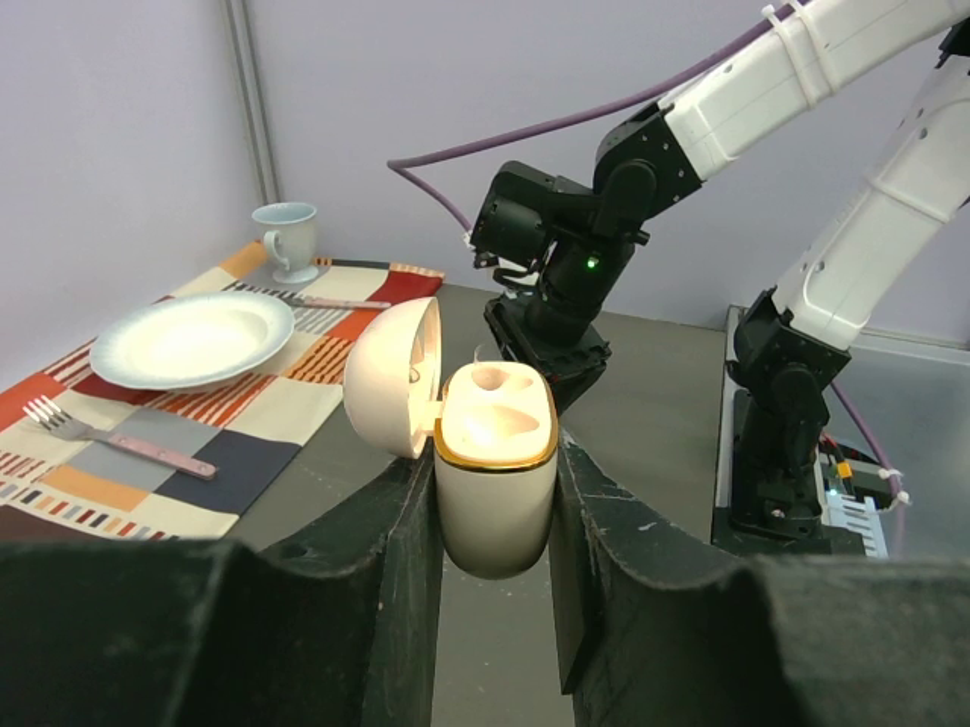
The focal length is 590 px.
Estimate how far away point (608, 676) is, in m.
0.062
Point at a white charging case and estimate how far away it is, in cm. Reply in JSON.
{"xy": [493, 424], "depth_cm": 11.2}
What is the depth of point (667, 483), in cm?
52.1
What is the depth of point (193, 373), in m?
0.625
